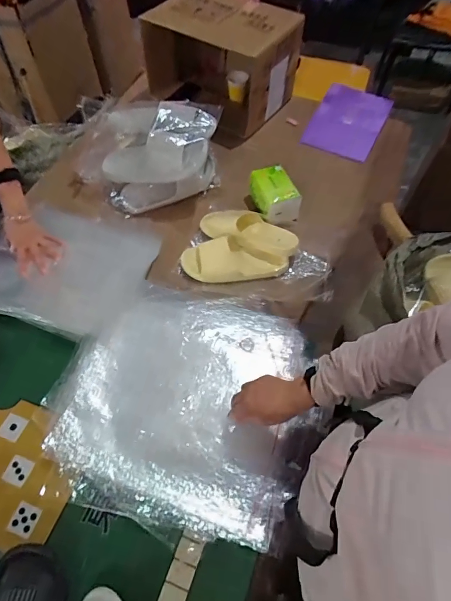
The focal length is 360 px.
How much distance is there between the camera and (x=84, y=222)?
35.32 inches

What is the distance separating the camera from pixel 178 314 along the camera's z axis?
739 mm

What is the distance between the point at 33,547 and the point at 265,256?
68.0cm

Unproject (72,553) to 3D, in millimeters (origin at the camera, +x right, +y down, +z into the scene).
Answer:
(-237, 393, 555)

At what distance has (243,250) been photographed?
2.738 feet

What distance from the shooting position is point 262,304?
2.493 ft

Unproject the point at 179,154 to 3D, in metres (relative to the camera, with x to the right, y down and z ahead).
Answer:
(-0.107, -0.337, 0.827)

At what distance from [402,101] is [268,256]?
1.60m

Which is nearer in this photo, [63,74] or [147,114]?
[147,114]

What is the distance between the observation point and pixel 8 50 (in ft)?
4.85

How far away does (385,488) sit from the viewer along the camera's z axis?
25.8cm

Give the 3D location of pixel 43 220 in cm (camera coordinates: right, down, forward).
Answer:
(-42.6, -18.7, 83.7)

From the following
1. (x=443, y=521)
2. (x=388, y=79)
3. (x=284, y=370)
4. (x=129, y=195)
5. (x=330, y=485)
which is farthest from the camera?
(x=388, y=79)

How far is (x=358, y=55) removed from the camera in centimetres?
202.4

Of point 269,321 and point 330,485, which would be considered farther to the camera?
point 269,321

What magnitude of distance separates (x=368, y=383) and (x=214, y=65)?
3.223ft

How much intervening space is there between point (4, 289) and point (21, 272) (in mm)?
53

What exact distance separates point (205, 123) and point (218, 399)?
63.6 cm

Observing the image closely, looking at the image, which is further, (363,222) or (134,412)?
(363,222)

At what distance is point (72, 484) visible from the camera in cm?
58.3

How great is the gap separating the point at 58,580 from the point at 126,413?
0.25 metres

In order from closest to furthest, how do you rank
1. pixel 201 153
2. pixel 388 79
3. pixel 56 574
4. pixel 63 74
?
1. pixel 56 574
2. pixel 201 153
3. pixel 63 74
4. pixel 388 79

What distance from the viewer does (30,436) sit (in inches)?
25.43
